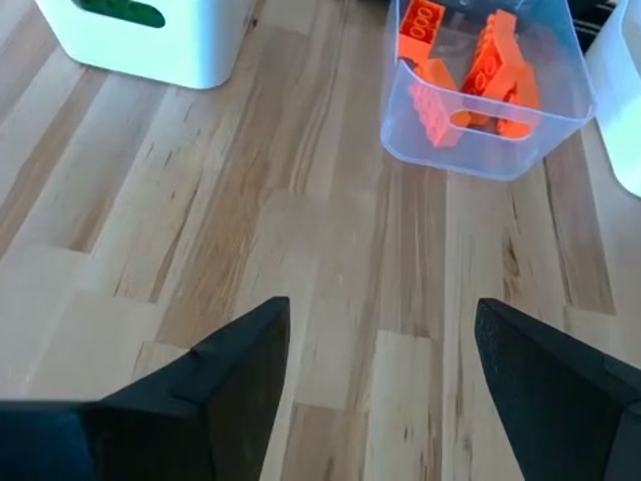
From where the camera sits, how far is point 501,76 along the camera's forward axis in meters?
0.319

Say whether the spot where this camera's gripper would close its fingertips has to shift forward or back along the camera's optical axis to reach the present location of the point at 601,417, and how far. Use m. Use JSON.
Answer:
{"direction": "back", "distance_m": 0.047}

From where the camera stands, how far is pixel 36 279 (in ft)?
0.834

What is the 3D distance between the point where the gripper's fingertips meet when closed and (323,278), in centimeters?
17.1

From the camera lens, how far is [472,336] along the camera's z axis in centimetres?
27.3

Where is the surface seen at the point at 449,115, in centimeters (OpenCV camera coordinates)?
(8.6, -8.3, 28.2)

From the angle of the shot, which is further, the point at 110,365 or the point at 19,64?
the point at 19,64

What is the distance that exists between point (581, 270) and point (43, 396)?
0.350 meters

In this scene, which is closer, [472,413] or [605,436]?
[605,436]

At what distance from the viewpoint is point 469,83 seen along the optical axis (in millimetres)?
350

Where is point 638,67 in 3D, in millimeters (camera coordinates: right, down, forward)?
(329, -179, 421)

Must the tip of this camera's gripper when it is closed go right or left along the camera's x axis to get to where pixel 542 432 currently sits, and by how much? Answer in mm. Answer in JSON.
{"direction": "right", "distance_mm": 23}

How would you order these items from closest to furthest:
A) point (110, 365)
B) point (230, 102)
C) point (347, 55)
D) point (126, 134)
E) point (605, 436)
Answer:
point (605, 436), point (110, 365), point (126, 134), point (230, 102), point (347, 55)

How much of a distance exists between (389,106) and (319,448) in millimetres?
225

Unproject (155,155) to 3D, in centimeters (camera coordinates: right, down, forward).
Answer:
(-11.2, -5.8, 30.5)

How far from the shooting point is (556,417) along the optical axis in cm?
7.2

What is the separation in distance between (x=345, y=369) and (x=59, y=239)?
18.7 cm

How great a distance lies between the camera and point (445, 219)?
0.313 meters

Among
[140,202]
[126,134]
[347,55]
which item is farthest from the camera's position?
[347,55]

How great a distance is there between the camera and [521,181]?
34.2 centimetres

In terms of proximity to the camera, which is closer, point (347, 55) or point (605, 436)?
point (605, 436)

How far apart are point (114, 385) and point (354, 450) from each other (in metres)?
0.132

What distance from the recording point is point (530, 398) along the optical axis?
8.0 cm

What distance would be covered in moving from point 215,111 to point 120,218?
10.8 centimetres

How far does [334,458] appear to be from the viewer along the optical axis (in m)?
0.230

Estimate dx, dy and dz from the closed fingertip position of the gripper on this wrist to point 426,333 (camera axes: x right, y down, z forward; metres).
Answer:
(0.050, 0.039, 0.162)

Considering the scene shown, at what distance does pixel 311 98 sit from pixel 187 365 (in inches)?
12.33
